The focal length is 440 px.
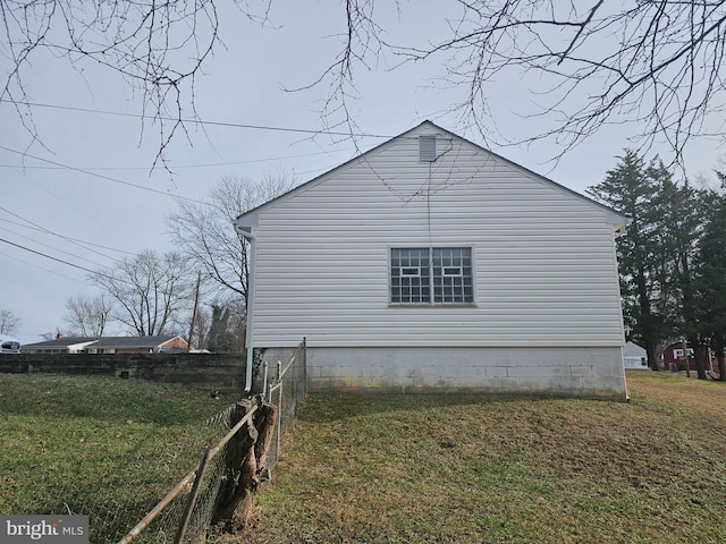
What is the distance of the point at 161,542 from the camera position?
11.2 feet

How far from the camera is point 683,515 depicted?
480cm

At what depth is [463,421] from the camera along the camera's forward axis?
26.5 feet

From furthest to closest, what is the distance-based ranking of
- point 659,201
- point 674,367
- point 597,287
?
point 674,367 > point 659,201 > point 597,287

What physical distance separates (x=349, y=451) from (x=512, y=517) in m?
2.66

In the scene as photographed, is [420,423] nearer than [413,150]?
Yes

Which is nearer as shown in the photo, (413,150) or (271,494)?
(271,494)

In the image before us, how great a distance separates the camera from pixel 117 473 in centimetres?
486

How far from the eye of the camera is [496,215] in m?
10.6

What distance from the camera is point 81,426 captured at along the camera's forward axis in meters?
6.69

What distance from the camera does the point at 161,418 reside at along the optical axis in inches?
300

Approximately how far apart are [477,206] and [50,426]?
938cm

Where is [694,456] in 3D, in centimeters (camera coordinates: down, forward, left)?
(277, 660, -499)

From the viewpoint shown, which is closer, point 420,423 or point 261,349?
point 420,423

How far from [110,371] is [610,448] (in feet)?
36.0

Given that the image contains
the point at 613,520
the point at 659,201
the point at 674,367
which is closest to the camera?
the point at 613,520

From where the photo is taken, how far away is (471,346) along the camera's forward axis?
1013 centimetres

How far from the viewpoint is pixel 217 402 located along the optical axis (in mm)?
9227

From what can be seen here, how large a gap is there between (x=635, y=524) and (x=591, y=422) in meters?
3.83

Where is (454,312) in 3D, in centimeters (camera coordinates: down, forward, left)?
(94, 1024, -213)

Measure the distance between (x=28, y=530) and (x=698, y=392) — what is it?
16.1 m

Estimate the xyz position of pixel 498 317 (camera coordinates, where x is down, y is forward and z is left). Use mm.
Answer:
(1067, 10203, -3150)

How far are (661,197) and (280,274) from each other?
25080 millimetres
